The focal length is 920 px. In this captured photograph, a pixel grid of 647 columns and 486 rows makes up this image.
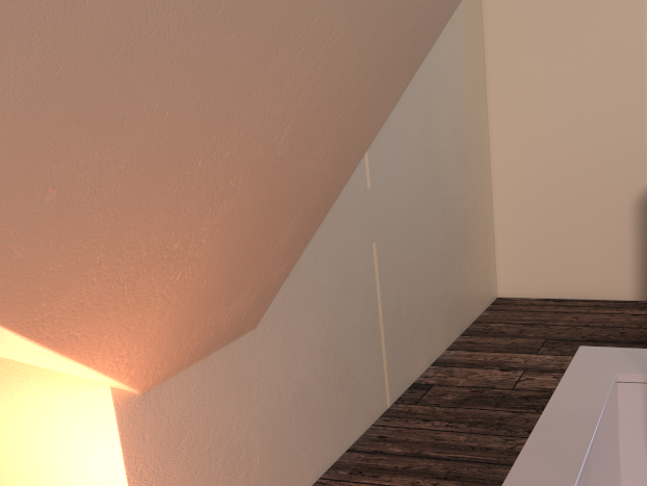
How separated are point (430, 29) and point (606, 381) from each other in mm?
838

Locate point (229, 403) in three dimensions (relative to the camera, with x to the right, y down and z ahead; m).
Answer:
(-0.23, 0.40, 2.28)

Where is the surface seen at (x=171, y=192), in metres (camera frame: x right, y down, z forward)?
(-0.23, -0.08, 1.39)

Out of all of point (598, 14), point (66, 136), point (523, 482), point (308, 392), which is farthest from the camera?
point (598, 14)

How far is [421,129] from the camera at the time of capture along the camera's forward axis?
11.7ft

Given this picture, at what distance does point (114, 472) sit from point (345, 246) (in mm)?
1200

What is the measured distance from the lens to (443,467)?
2744 millimetres

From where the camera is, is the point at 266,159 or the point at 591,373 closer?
the point at 591,373

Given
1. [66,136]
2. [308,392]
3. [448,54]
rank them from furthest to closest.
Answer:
1. [448,54]
2. [308,392]
3. [66,136]

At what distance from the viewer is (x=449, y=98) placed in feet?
12.8

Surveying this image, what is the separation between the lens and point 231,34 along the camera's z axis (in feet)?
4.03

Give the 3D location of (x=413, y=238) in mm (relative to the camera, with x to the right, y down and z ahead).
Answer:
(342, -16, 3489)

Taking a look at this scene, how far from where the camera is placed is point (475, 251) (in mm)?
4277

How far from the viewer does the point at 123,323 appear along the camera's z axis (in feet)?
5.23

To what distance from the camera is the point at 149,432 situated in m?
1.99

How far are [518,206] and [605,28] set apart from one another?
0.92m

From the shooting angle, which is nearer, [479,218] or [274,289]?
[274,289]

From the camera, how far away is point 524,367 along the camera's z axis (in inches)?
140

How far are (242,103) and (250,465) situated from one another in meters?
1.26

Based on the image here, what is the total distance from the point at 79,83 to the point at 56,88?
0.11ft

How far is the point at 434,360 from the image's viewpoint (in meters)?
3.73

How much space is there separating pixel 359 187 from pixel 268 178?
1320 millimetres

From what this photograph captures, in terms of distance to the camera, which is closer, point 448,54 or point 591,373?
point 591,373
